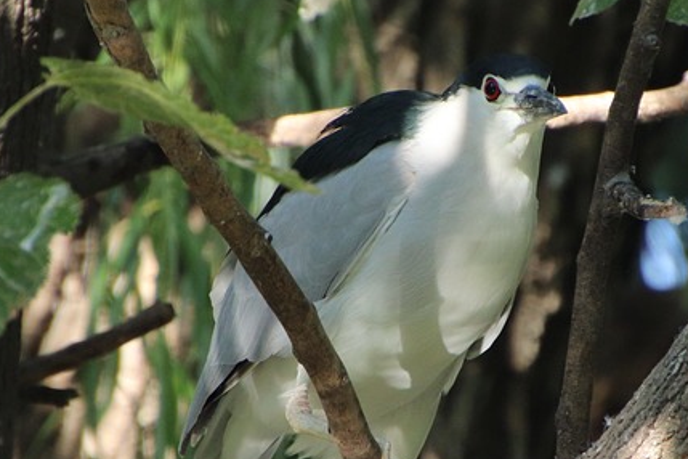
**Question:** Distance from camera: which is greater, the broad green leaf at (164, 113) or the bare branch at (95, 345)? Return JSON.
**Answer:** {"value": "bare branch"}

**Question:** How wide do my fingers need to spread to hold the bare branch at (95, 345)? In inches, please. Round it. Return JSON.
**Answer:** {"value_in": 1}

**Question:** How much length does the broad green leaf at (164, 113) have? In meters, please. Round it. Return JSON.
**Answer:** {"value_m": 0.17}

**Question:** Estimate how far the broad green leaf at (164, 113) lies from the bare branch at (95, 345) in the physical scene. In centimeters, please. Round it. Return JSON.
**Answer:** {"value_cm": 92}

